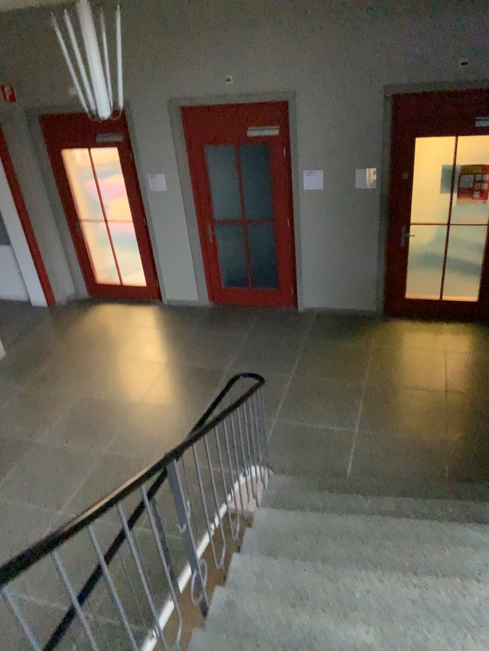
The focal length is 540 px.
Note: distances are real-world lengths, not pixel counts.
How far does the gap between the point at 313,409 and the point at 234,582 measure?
2.47 m

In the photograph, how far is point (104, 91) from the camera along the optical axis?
358 cm

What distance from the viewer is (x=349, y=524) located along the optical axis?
3.30m

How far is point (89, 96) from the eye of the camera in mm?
3561

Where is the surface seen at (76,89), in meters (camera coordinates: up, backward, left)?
(1.52, -3.58, 1.10)

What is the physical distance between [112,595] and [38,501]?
2239 millimetres

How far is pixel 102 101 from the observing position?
3590mm

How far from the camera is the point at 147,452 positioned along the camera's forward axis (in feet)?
15.1

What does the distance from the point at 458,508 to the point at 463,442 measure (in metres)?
0.91

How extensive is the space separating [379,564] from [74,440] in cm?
309

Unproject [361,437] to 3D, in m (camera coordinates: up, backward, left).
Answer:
(-1.01, -4.57, -1.00)

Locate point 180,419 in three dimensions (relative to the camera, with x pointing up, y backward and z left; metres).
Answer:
(-0.91, -4.88, 0.56)

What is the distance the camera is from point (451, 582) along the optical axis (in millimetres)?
2615

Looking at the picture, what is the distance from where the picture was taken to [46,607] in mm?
3338

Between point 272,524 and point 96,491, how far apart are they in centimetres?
166

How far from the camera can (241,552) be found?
292 centimetres

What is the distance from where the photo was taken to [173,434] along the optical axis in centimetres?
471

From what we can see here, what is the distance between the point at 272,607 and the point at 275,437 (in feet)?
7.45
